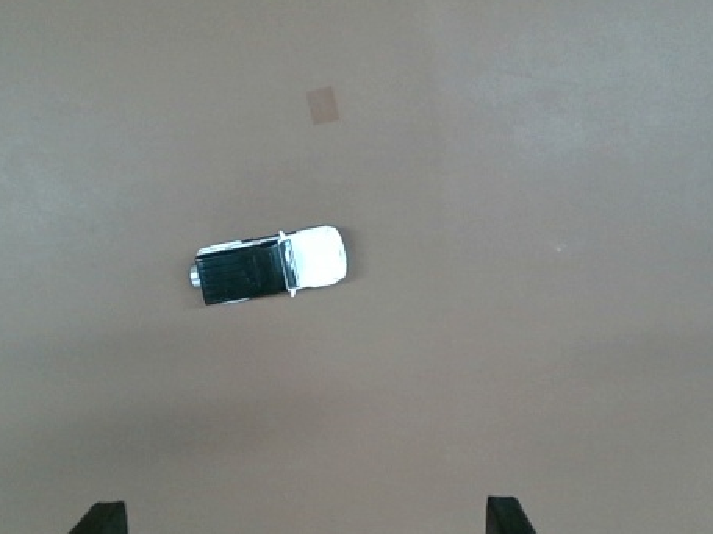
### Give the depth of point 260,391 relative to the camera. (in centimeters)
56 centimeters

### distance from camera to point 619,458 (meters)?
0.57 meters

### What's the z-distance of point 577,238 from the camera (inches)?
21 inches

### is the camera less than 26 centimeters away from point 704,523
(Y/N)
N

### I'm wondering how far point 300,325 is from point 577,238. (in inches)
10 inches

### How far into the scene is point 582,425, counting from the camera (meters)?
0.56 meters

